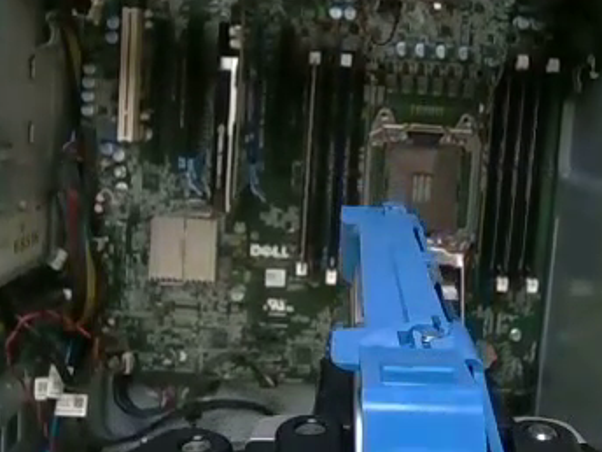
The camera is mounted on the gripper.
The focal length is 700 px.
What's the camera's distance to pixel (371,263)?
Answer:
That's 19.0cm.
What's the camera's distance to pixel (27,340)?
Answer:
That's 44.3cm.
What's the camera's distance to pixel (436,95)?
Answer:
That's 46.8cm.
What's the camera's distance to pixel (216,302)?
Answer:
That's 49.0cm.
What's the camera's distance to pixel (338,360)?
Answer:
That's 13.7cm.
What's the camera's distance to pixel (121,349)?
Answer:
That's 50.0cm.
